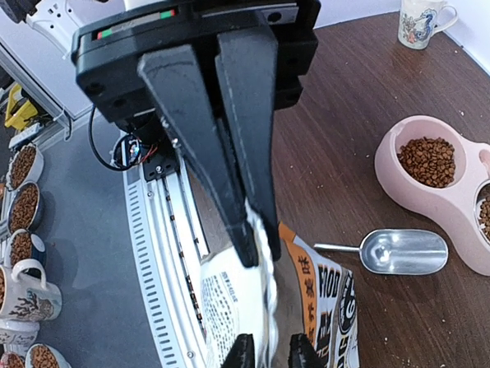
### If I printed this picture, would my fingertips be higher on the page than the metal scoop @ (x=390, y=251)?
no

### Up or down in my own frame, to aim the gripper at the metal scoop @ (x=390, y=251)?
down

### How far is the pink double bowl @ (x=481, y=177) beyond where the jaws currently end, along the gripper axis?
25.5 cm

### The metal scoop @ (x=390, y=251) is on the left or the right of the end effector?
right

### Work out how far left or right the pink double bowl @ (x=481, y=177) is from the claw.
32.0 cm to the right

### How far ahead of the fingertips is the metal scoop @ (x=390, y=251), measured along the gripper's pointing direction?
21.7 cm

